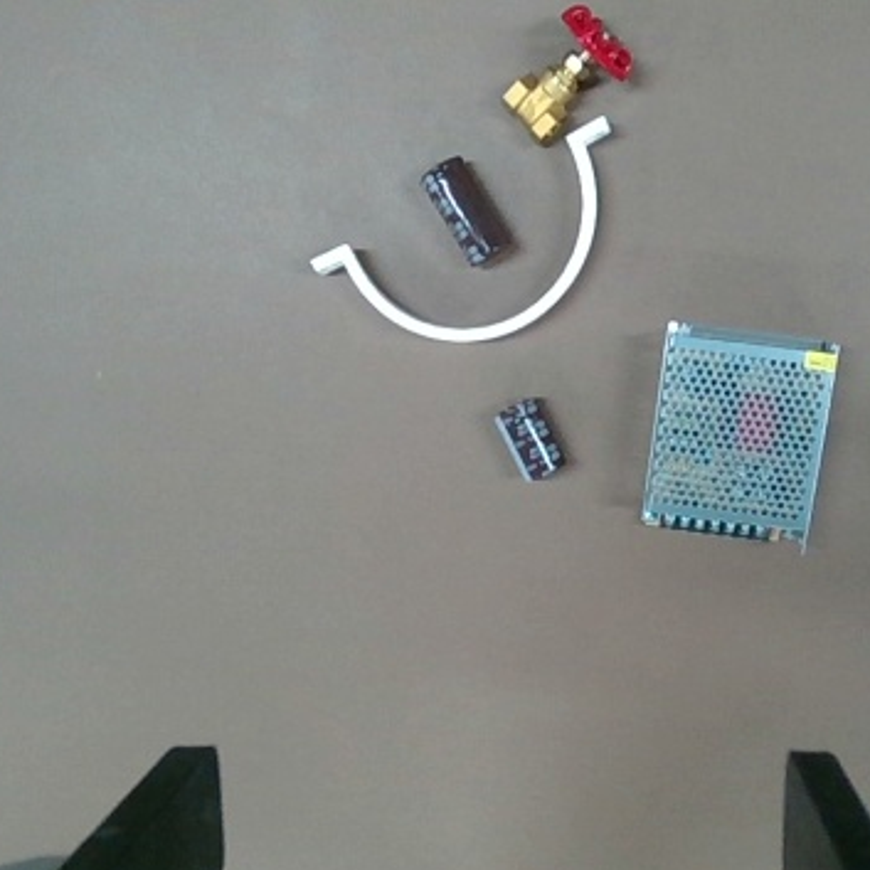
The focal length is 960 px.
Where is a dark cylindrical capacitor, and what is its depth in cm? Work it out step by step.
Pixel: (452, 186)
Opposite edges: (439, 166), (494, 254)
Size in pixels = sqrt((494 - 439)**2 + (254 - 166)**2) = 104 px
Actual size ~ 6.0 cm
Depth = focal length * actual size / size in pixels = 960 * 6.0 / 104 = 55.4 cm
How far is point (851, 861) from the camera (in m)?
0.116
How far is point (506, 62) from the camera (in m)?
0.577
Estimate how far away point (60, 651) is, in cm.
65.8
